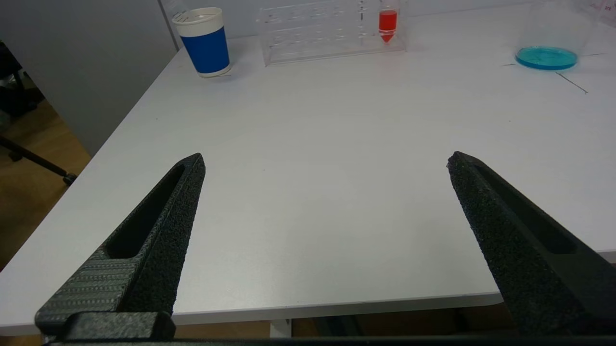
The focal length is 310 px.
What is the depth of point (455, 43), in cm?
51.7
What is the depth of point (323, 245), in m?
0.250
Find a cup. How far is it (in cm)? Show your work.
Position in the image: (199, 25)
Edge pixels: (184, 45), (225, 39)
Size in pixels = √((225 − 184)² + (45 − 39)²) = 41 px
Actual size ≈ 6.7 cm
Distance = focal length × actual size ÷ size in pixels = 310 × 6.7 ÷ 41 = 50.7 cm
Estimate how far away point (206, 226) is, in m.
0.280
